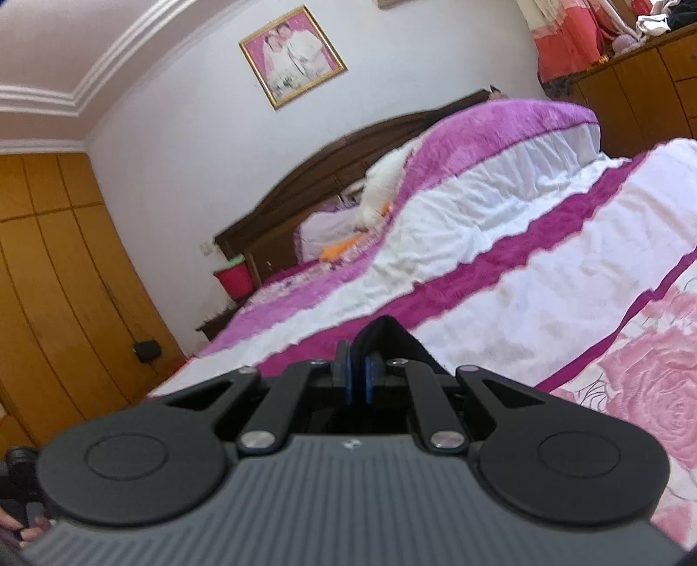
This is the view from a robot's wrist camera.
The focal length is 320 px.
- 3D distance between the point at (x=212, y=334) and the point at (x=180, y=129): 1.56 meters.
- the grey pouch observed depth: Can't see any grey pouch.
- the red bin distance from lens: 2.07 meters.
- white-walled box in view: No.
